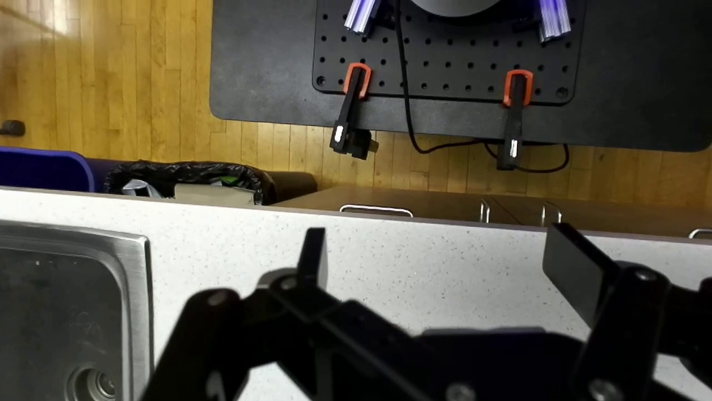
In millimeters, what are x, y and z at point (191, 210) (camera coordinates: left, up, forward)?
(200, -17, 484)

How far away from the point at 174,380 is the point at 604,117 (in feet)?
1.643

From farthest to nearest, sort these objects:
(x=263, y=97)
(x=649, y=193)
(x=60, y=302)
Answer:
1. (x=649, y=193)
2. (x=60, y=302)
3. (x=263, y=97)

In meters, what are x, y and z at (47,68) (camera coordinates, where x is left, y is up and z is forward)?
(1.160, 0.474, 1.510)

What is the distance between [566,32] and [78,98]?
165.6 cm

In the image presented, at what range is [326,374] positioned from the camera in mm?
95

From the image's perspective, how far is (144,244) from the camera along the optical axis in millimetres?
498

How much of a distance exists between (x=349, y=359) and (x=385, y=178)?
48.17 inches

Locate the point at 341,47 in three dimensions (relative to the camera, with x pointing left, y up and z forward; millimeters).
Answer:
(22, 180, 494)

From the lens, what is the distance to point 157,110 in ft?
4.717

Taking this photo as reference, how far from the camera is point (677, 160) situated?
1.136 metres

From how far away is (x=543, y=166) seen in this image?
120.1 centimetres

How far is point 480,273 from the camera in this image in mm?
424

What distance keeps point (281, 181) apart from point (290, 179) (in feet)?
0.276

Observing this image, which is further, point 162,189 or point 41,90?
point 41,90

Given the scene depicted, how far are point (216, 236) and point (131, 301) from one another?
0.480ft

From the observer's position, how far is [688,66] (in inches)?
17.02

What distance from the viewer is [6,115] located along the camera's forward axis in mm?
1567

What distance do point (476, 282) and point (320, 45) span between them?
33.2 cm

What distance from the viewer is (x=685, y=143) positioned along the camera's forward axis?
0.441m

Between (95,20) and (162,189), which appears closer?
(162,189)

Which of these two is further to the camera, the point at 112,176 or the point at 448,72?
the point at 112,176

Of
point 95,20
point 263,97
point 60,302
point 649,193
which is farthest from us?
point 95,20
